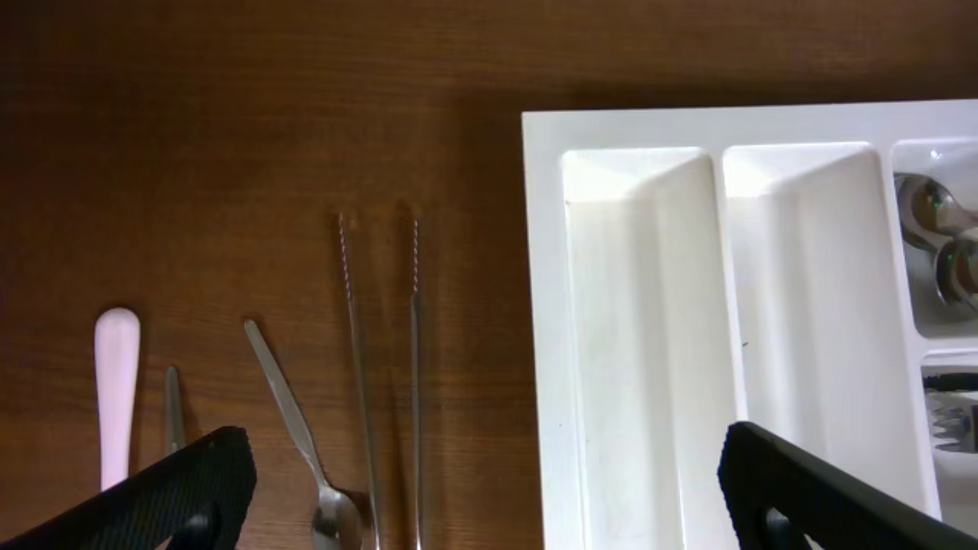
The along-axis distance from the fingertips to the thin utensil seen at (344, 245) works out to 185mm.
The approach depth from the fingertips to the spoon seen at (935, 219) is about 178mm.
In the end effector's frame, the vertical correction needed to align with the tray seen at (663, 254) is 38mm down.
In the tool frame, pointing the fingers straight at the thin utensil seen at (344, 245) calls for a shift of 81mm to the left and 34mm down.
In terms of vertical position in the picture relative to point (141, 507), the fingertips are further up.
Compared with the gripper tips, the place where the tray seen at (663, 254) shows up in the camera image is higher.
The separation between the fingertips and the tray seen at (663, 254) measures 210mm.
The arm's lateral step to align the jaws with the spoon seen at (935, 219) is 237mm to the right.
